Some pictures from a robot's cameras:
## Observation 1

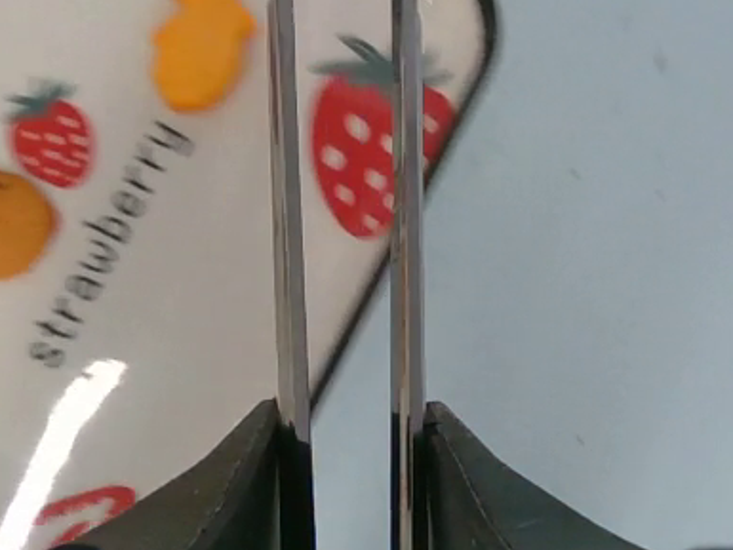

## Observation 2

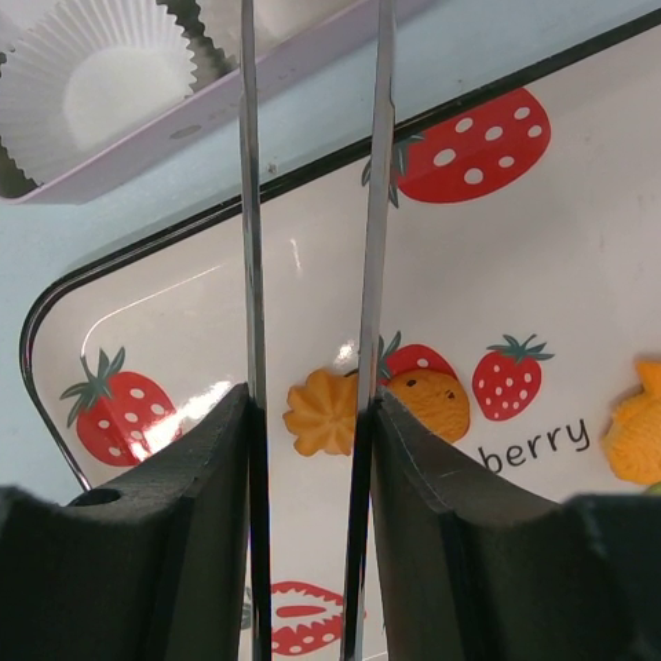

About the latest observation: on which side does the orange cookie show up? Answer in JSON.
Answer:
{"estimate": "right"}
